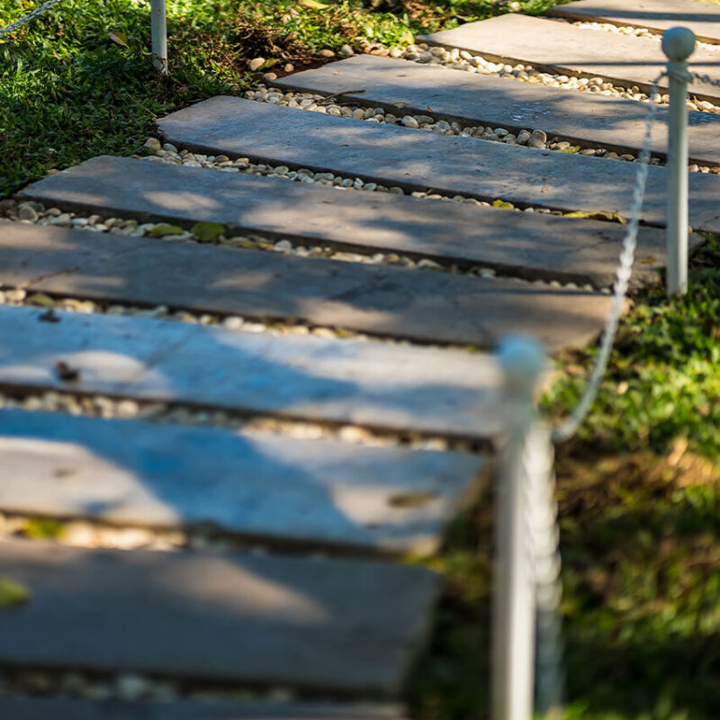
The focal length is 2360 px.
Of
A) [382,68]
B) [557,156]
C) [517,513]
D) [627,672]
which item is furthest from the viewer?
[382,68]

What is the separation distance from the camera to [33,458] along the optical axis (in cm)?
580

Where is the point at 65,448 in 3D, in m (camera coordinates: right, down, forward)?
(-0.74, 0.22, 5.89)

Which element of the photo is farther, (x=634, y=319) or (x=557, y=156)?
(x=557, y=156)

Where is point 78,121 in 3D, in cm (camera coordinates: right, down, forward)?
(-129, -110, 1084)

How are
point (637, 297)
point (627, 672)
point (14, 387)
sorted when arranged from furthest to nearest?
1. point (637, 297)
2. point (14, 387)
3. point (627, 672)

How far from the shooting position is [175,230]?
865cm

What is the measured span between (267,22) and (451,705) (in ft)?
31.4

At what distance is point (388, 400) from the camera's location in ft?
20.7

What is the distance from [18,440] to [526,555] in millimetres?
2540

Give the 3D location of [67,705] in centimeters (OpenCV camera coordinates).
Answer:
(-52, 62, 421)

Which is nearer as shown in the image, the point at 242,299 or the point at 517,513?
the point at 517,513

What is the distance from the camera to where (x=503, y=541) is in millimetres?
3637

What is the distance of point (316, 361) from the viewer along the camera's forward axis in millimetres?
6773

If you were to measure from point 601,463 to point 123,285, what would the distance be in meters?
2.49

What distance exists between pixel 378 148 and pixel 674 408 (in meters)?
4.33

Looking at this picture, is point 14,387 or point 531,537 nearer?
point 531,537

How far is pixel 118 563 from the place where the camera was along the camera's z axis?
197 inches

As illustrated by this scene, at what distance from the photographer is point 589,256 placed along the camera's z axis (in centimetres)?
823

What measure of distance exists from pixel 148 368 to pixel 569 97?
5.82 m

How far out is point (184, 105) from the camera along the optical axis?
11.6m

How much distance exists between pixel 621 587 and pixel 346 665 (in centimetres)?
76

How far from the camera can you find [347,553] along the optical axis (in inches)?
201
